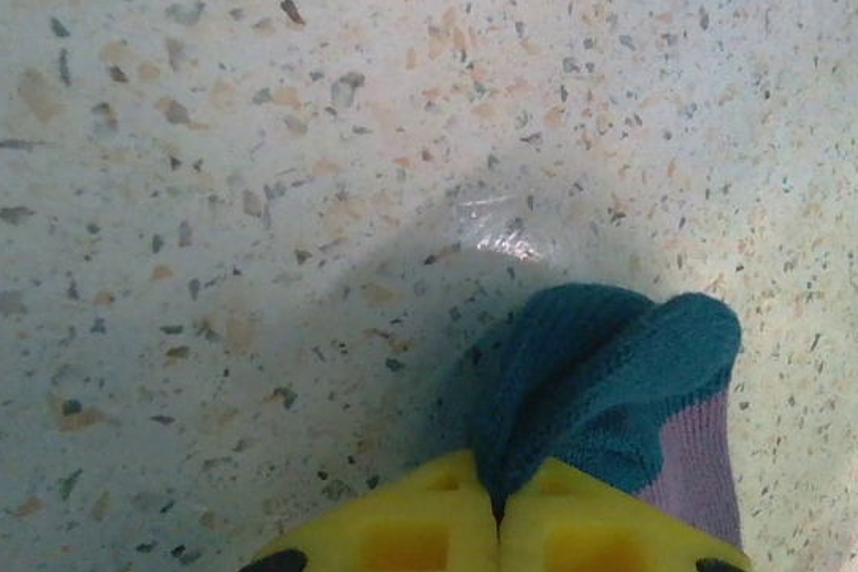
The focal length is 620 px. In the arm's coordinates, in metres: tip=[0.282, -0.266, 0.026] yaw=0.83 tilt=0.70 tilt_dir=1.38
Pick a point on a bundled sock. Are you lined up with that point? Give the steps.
Bundled sock: pixel (611, 379)
Going straight down, the gripper lands at: (447, 455)
Gap right in the image ≈ 0.017 m
Gap up in the image ≈ 0.016 m
Image right, in the arm's axes = (cos(yaw), sin(yaw)) = (cos(0.83), sin(0.83)) = (0.675, 0.738)
Image up, in the arm's axes = (-sin(yaw), cos(yaw)) = (-0.738, 0.675)
Move = gap right * image right + gap up * image up = 0.017 * (0.675, 0.738) + 0.016 * (-0.738, 0.675) = (0.000, 0.023) m
New position = tip + move = (0.282, -0.266) + (0.000, 0.023) = (0.282, -0.243) m
Distance to move = sqrt(0.000^2 + 0.023^2) = 0.023 m
Lined up (within 0.02 m)? 0.023 >= 0.02, so no
